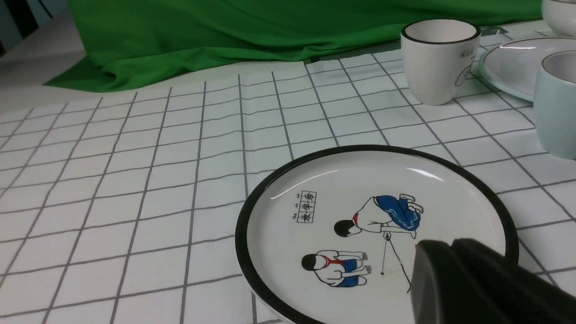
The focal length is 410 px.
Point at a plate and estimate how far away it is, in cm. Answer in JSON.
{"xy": [339, 214], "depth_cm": 31.6}
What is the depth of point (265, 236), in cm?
30.3
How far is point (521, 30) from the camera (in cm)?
58.4
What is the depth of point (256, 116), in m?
0.468
